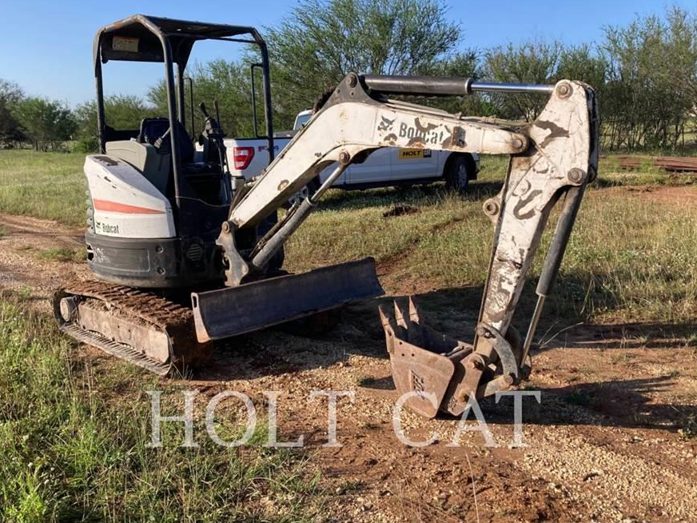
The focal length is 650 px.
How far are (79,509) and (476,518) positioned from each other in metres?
2.07

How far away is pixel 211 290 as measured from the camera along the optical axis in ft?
19.3

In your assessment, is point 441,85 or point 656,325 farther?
point 656,325

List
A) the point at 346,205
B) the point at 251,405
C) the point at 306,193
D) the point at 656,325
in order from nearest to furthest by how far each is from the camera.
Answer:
the point at 251,405 < the point at 656,325 < the point at 306,193 < the point at 346,205

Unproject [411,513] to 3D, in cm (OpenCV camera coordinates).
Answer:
(33, 133, 345)

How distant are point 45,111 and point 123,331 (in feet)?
180

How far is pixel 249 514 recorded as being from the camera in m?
3.39

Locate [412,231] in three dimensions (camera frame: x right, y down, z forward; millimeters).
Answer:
(1047, -496, 10798)

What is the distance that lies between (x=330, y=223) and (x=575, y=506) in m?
8.90

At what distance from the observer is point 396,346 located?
4.64 m

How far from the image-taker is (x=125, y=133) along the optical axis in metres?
6.86

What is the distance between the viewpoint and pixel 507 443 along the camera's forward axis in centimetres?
423

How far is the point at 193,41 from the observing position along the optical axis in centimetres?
671

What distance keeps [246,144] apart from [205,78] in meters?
21.5

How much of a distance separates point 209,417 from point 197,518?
1335 millimetres

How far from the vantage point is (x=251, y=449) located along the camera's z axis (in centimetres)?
407

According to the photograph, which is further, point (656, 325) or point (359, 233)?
point (359, 233)

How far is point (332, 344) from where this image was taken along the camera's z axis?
6.18m

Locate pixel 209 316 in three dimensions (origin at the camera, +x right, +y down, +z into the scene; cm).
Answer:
(-113, 44, 525)

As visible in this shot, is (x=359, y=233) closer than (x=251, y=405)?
No

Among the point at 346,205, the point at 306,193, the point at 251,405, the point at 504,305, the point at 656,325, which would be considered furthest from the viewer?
the point at 346,205

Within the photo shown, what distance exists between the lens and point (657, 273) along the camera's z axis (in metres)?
7.42

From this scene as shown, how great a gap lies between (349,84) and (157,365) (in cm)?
279
